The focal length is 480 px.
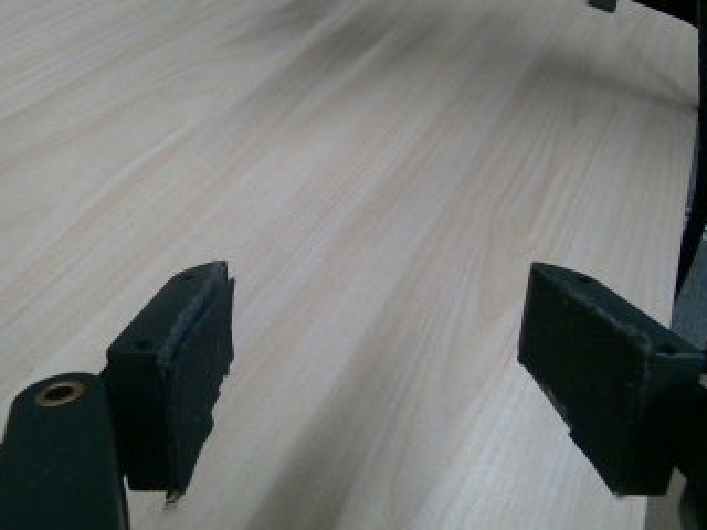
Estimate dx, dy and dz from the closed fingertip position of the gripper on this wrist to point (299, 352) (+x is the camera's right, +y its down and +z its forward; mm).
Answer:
(-25, 24, 53)

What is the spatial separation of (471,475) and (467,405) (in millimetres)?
23

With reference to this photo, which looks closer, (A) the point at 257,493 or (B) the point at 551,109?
(A) the point at 257,493

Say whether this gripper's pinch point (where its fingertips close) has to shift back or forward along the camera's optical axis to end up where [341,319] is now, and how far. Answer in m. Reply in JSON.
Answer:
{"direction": "forward", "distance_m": 0.064}

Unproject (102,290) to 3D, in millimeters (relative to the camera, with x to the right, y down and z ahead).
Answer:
(-89, 9, 166)

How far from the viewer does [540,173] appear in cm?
24.5

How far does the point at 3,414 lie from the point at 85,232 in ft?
0.229

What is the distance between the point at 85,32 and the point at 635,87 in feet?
1.083

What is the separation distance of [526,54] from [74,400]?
33.0cm

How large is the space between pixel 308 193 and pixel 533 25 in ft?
0.777

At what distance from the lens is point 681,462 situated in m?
0.070

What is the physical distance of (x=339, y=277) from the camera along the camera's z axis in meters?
0.188

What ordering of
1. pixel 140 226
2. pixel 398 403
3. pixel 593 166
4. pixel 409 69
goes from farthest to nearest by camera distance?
pixel 409 69
pixel 593 166
pixel 140 226
pixel 398 403

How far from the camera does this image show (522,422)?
0.166 metres

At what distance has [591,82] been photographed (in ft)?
1.004

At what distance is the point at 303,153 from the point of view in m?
0.224

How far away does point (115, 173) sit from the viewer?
0.197m

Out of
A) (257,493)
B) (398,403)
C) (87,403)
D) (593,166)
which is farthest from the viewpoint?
(593,166)

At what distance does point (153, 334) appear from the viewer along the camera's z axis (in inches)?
2.84

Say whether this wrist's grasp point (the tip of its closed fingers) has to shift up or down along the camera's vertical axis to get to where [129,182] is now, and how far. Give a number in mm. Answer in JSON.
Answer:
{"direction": "up", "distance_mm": 41}

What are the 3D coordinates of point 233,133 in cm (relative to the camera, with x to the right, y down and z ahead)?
(-5.7, -6.2, 22.3)

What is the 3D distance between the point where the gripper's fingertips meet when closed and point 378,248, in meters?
0.088

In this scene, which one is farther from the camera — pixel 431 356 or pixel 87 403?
pixel 431 356

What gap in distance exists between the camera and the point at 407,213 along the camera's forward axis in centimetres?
21.4

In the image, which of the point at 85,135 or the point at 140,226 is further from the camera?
the point at 85,135

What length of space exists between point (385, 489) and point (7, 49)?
0.875 feet

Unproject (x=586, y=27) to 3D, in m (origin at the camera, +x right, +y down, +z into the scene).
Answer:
(0.168, -0.172, 0.350)
